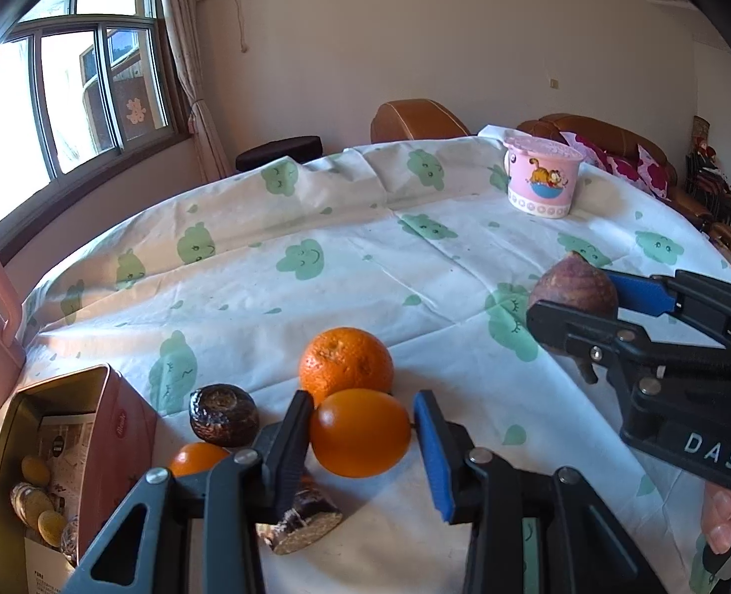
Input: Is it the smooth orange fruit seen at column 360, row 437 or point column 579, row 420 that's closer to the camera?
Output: The smooth orange fruit seen at column 360, row 437.
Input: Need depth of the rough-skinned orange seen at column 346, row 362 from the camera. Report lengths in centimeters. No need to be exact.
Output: Around 13 cm.
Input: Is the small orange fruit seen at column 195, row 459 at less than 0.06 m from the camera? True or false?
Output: False.
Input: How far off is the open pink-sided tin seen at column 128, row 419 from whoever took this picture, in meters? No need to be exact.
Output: Around 0.12 m.
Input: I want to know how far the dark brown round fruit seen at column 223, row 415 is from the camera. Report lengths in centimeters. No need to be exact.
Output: Around 13 cm.
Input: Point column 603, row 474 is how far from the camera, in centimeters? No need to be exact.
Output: Around 10 cm.
